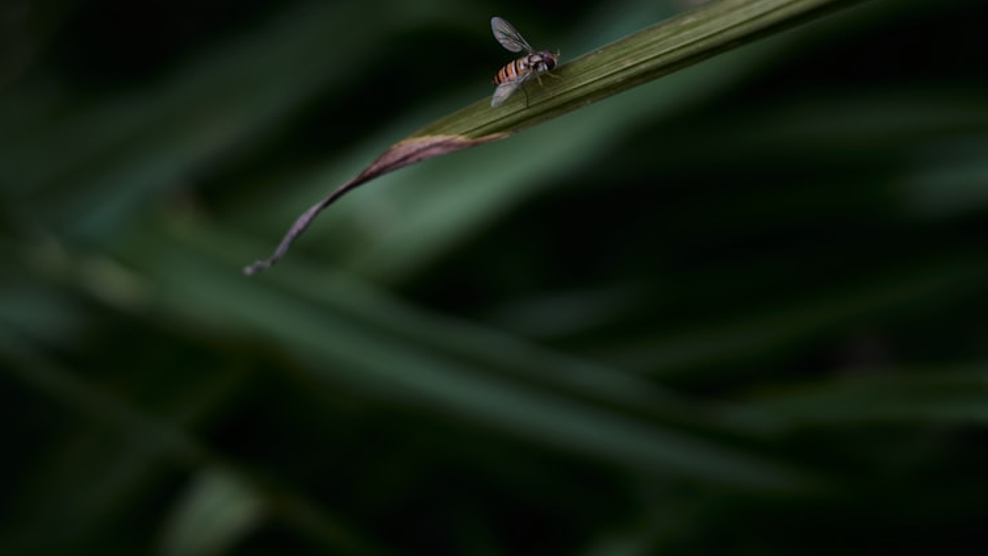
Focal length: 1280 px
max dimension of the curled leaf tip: 1.2 inches
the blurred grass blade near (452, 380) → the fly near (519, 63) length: 3.0 inches
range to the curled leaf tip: 5.3 inches
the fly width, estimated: 0.4 inches
